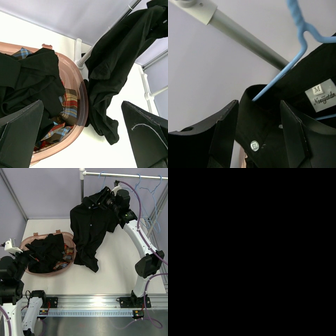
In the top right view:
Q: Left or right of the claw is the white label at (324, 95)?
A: right
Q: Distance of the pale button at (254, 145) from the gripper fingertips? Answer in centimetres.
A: 5.0
